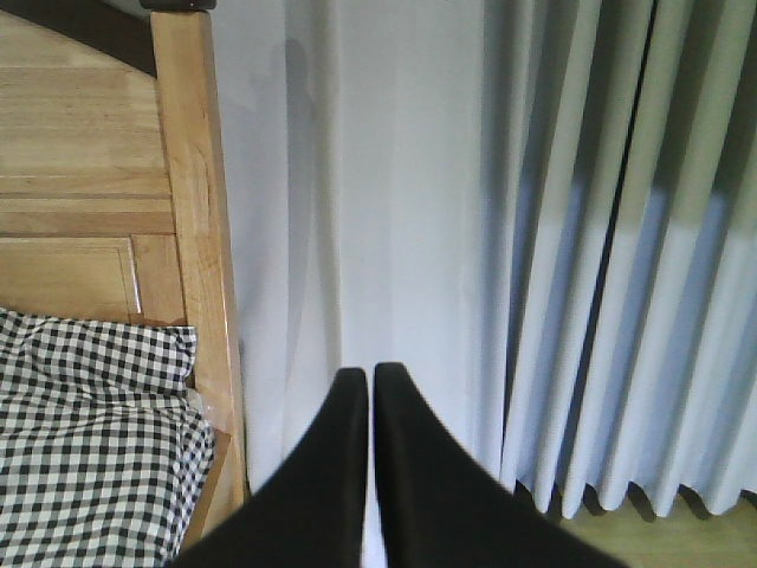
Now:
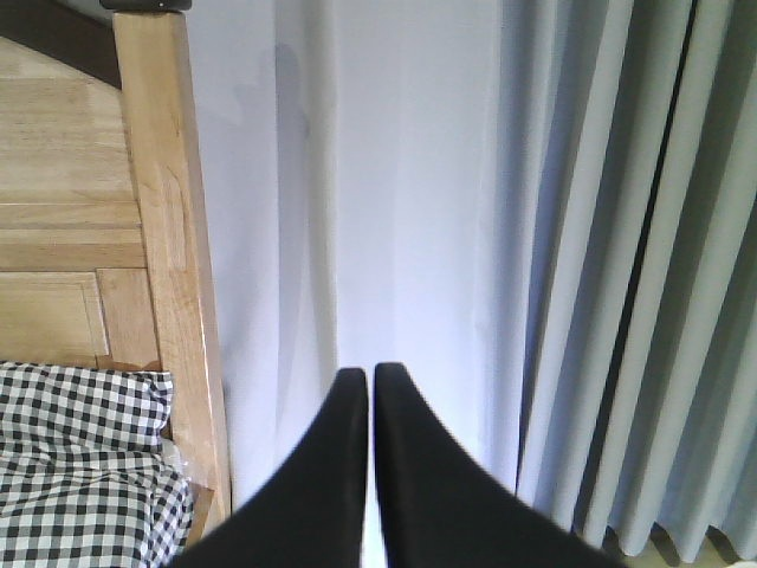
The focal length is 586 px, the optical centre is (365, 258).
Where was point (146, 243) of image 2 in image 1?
[175, 211]
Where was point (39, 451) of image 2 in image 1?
[82, 391]
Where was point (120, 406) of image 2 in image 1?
[150, 355]
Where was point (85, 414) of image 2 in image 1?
[121, 361]
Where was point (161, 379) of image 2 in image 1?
[186, 333]
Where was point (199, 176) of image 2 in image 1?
[220, 154]
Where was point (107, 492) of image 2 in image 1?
[144, 421]
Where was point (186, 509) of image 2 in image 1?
[208, 445]
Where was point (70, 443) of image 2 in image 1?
[108, 385]
